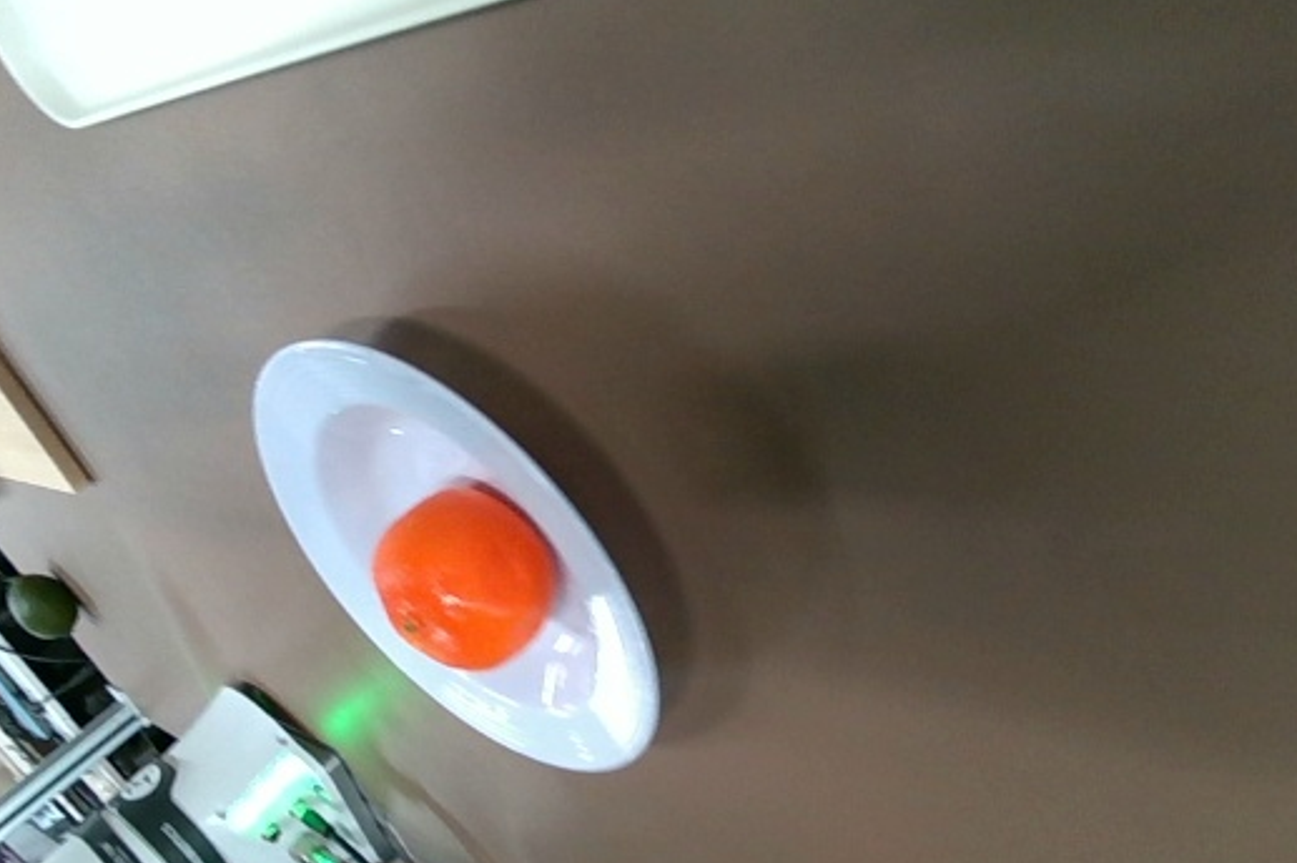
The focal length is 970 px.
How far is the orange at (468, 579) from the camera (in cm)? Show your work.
Actual size ≈ 6.9 cm
Endpoints: (405, 516), (529, 640)
Size in pixels = √((529 - 405)² + (640 - 516)²) = 175 px
Distance from the camera = focal length · actual size / size in pixels = 970 · 6.9 / 175 = 38.2 cm
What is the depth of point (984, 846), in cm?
34.3
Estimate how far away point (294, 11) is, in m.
0.30
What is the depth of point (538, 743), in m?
0.45
